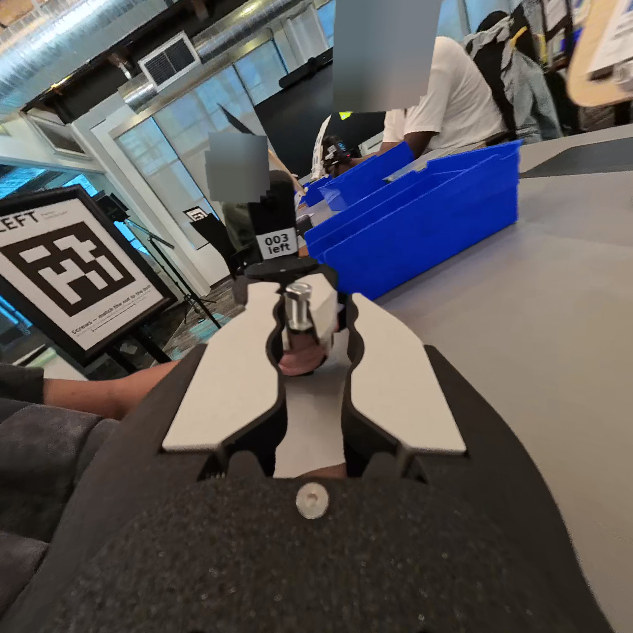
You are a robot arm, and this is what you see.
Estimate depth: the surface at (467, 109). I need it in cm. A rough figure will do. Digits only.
110

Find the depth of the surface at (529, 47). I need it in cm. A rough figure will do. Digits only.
98

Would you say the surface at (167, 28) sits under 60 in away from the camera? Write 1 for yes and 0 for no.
0

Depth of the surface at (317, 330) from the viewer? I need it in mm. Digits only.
163

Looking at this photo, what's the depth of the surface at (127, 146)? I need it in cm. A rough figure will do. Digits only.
418

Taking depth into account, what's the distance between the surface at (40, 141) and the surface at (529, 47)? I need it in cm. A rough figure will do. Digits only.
471

